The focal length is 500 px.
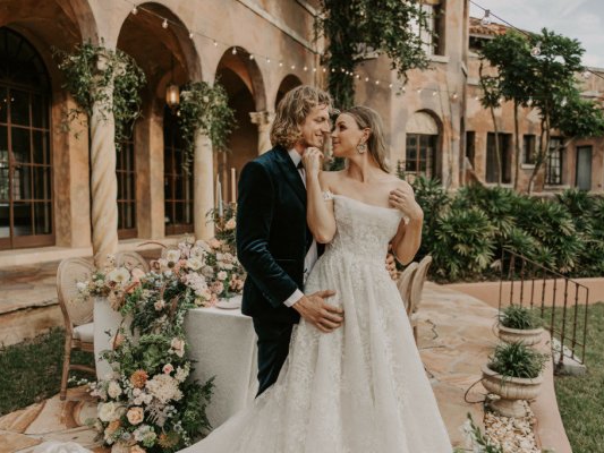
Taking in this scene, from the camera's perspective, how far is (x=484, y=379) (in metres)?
3.80

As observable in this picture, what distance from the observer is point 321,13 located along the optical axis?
12.8 meters

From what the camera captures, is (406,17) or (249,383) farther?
(406,17)

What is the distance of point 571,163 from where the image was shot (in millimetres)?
18902

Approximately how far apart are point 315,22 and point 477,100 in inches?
258

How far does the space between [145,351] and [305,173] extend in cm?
162

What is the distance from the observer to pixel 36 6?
742cm

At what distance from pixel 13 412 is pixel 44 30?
23.1 feet

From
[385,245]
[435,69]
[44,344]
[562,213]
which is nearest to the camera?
[385,245]

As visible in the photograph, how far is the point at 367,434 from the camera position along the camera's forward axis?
214 centimetres

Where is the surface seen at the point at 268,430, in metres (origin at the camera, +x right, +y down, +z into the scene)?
(-0.15, 0.93, 2.28)

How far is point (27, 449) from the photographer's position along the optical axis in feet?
9.86

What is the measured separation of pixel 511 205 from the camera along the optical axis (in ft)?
33.2

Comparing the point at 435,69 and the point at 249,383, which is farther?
the point at 435,69

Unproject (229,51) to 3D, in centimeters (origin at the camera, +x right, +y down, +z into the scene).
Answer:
(-144, -346, 995)

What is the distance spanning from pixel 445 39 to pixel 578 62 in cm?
360

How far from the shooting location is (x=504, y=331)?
4.45 meters

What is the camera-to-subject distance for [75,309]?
4.01 meters

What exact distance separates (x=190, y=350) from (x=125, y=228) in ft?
28.1

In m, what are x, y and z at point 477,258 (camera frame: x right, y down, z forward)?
(3.13, 0.58, 8.97)

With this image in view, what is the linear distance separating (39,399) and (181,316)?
182 centimetres

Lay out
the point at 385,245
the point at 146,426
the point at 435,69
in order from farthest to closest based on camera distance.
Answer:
1. the point at 435,69
2. the point at 146,426
3. the point at 385,245

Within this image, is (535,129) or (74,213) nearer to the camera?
(74,213)
